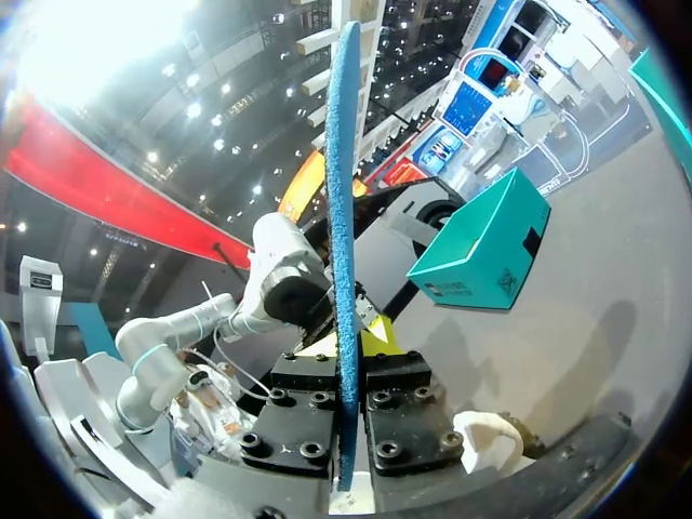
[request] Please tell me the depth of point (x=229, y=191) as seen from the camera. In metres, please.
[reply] 5.67
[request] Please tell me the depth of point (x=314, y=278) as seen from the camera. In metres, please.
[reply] 0.29
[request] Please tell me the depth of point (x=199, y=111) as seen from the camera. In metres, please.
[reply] 3.63
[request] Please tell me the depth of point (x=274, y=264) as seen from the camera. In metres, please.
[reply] 0.34
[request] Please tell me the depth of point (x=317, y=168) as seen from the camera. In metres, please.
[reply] 6.95
